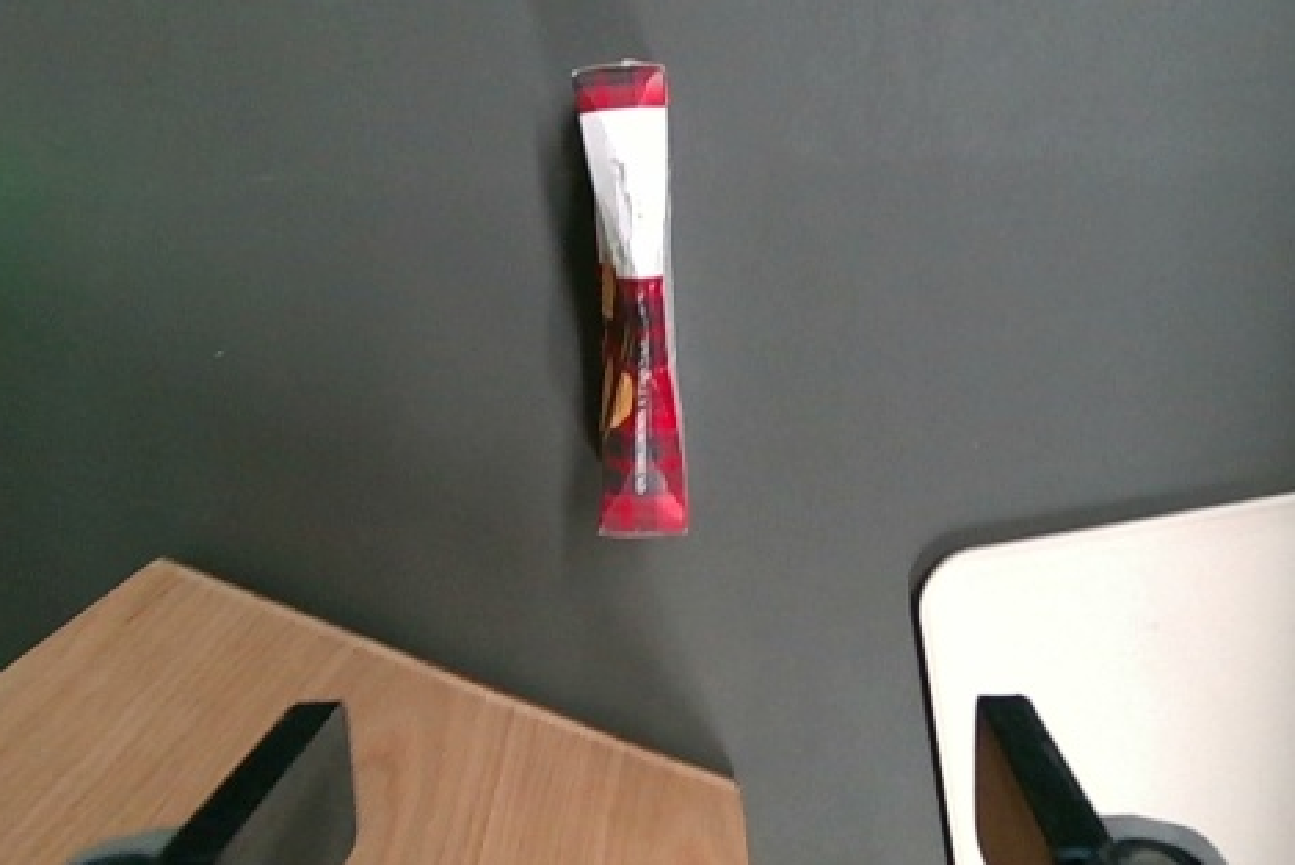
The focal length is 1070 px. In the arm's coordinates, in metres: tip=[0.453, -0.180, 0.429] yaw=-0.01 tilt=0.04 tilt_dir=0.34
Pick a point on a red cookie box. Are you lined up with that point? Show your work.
Red cookie box: pixel (633, 330)
Where the gripper would land: (679, 344)
Error right in the image: about -0.019 m
Error up in the image: about 0.020 m
Image right, in the arm's axes = (cos(yaw), sin(yaw)) = (cos(-0.01), sin(-0.01)) = (1.000, -0.010)
Image up, in the arm's axes = (-sin(yaw), cos(yaw)) = (0.010, 1.000)
Move = error right * image right + error up * image up = -0.019 * (1.000, -0.010) + 0.020 * (0.010, 1.000) = (-0.019, 0.020) m
Goal = tip + move = (0.453, -0.180) + (-0.019, 0.020) = (0.434, -0.160) m
Distance to move = sqrt((-0.019)^2 + 0.020^2) = 0.028 m
Lined up (within 0.02 m)? 0.028 >= 0.02, so no
